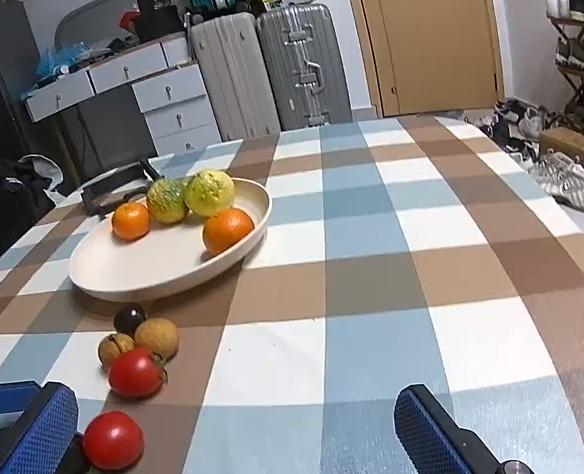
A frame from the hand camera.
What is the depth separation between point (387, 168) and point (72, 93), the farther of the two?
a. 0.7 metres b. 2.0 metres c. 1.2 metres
c. 1.2 metres

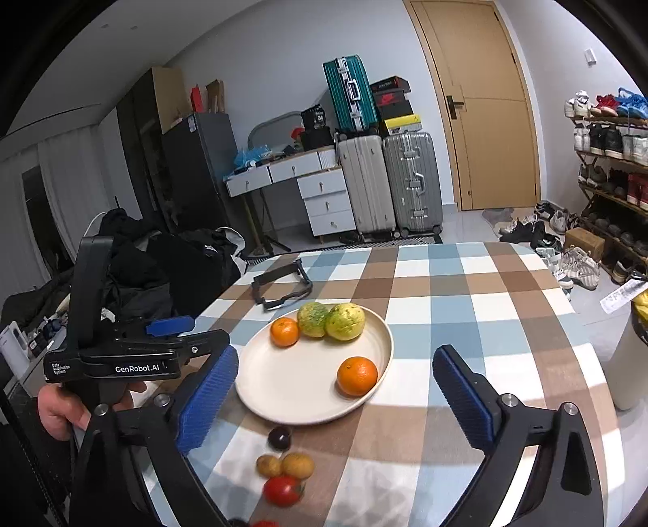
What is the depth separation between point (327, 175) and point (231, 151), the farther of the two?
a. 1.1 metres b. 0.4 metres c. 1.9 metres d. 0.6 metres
b. 0.4 metres

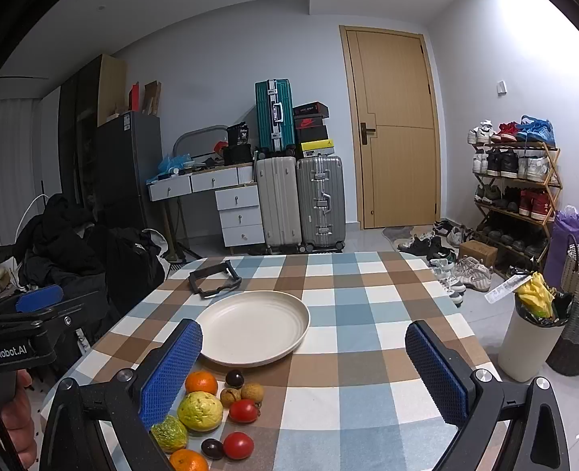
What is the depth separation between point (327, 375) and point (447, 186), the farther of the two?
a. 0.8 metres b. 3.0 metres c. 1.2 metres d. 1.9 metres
d. 1.9 metres

